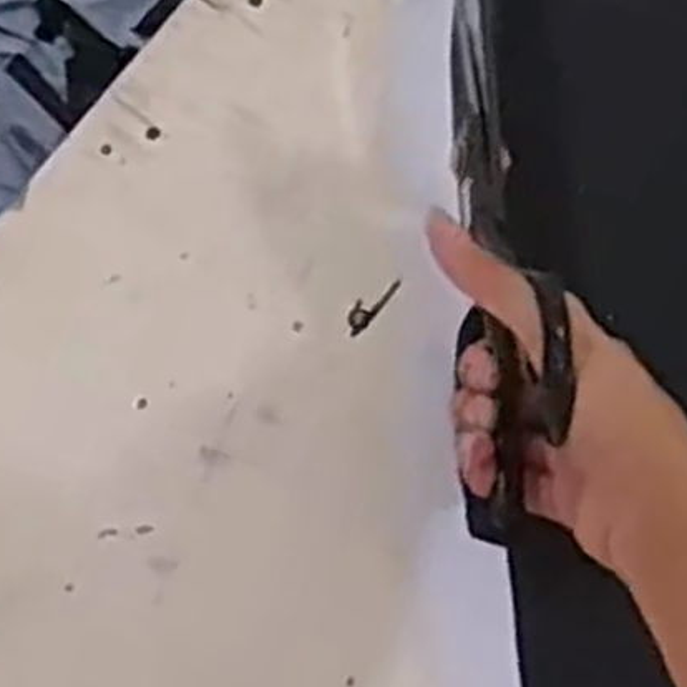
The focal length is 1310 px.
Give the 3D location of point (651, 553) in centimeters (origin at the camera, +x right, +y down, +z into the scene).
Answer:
(10.0, 6.8, 42.7)

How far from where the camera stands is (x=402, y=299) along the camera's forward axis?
21.84 inches

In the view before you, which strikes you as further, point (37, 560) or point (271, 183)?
point (271, 183)

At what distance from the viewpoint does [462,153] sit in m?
0.55

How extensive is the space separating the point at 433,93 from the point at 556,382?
182mm

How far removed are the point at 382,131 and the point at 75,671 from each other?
0.26m

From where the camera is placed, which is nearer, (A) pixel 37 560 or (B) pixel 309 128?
(A) pixel 37 560

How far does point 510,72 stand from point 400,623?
9.67 inches

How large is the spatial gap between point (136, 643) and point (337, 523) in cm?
9.1

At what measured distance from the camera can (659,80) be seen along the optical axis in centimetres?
57.3

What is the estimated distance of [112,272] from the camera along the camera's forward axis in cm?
54.4

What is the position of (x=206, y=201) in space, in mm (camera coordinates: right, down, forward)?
(-59, -61, 561)

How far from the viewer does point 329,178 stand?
56.8 cm

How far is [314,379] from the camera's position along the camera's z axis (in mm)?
543

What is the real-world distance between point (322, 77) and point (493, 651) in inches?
10.10

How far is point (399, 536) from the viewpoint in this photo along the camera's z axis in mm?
530

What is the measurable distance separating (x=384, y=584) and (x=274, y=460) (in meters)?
0.07

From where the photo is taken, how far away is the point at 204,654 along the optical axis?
51.5 cm

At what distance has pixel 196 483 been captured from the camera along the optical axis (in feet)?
1.73

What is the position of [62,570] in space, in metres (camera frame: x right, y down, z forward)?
(-0.110, 0.088, 0.514)
